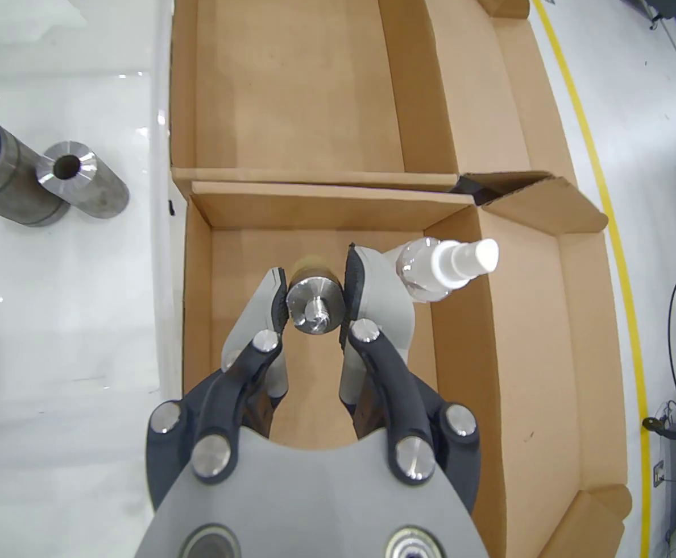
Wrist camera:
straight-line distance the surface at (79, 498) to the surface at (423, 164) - 396 millimetres
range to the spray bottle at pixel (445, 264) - 141 millimetres
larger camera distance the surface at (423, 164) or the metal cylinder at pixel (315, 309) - the surface at (423, 164)
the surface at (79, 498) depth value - 184 millimetres
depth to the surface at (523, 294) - 250 millimetres
